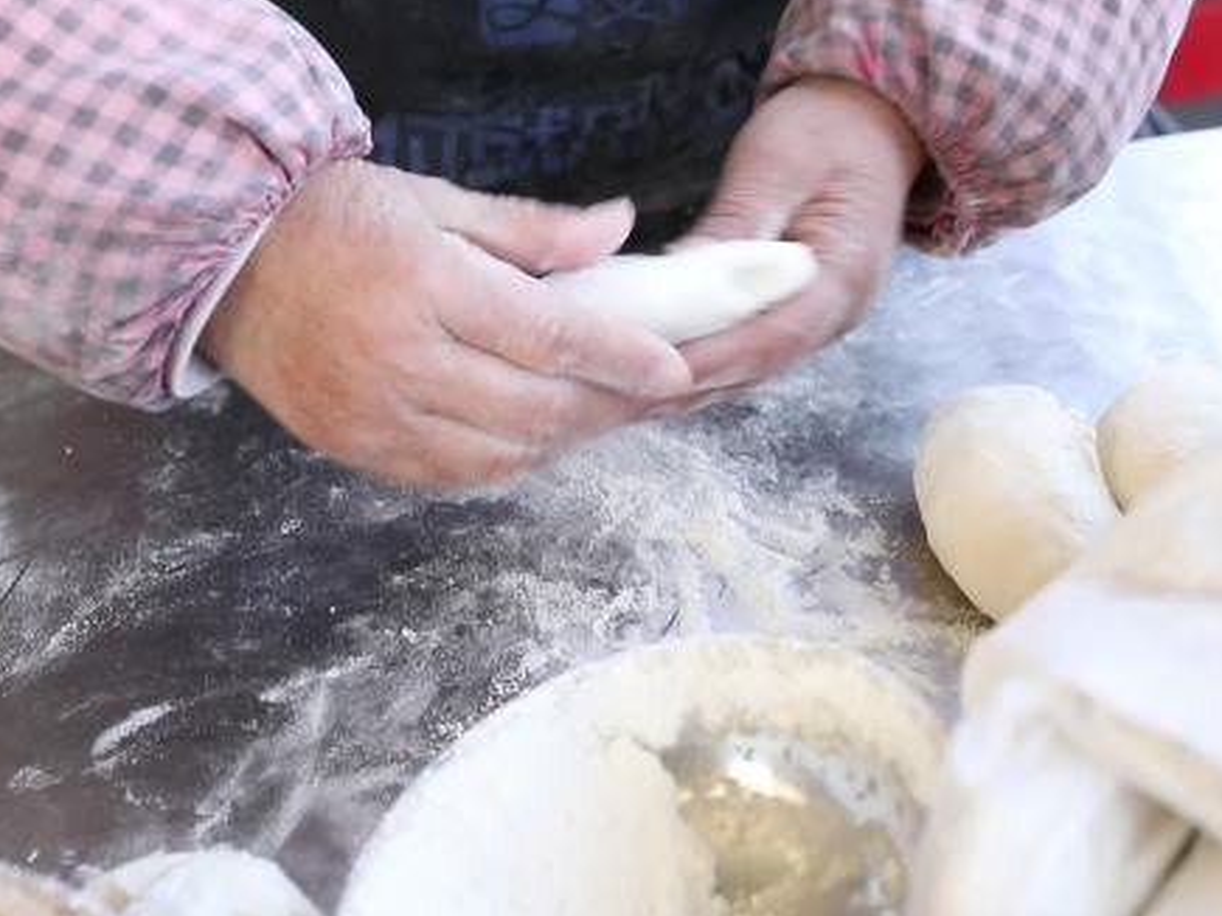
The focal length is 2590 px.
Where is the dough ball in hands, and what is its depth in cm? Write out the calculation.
Position in the image: (692, 285)
Edge pixels: (549, 285), (818, 271)
Size in pixels = sqrt((818 - 549)**2 + (285 - 271)**2) = 269 px
Real size ~ 9.0 cm
Distance from the camera = focal length * real size / size in pixels = 2590 * 9.0 / 269 = 86.7 cm
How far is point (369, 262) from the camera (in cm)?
83.0
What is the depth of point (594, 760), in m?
0.707
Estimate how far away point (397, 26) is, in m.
1.030
